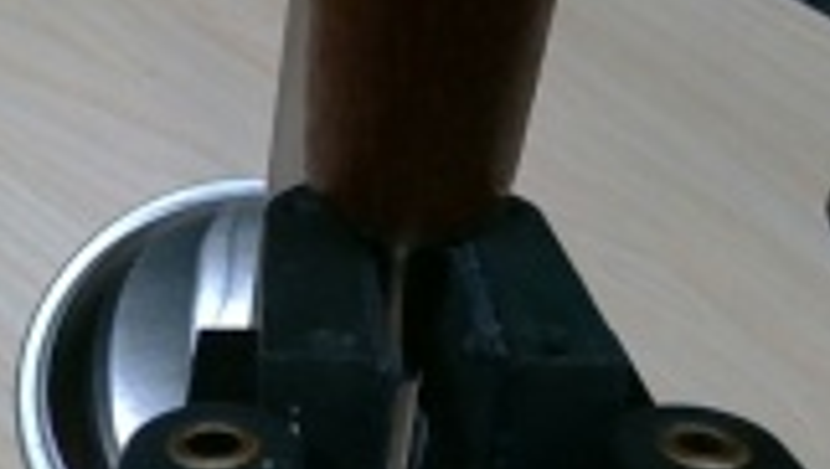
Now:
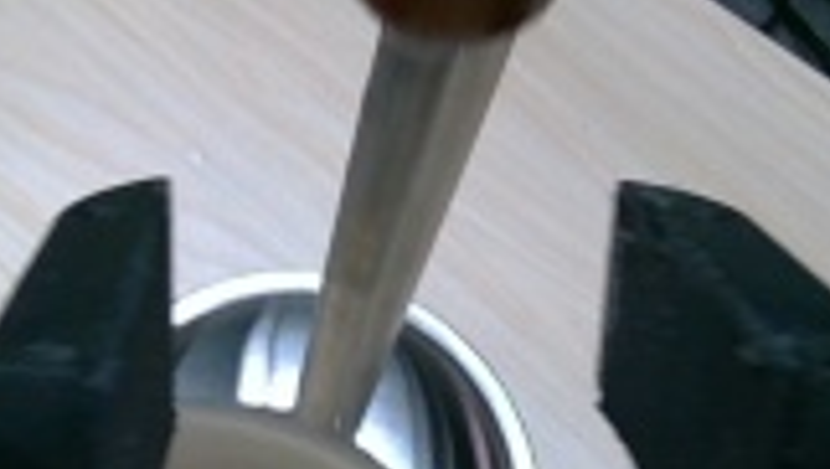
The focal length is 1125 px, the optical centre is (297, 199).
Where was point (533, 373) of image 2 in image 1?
hidden
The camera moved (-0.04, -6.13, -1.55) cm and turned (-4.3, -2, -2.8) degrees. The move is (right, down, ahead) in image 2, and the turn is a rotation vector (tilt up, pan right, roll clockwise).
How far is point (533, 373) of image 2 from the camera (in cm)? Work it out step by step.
Same point in image 1: hidden, so can't triangulate
Estimated depth ~ 38.0 cm
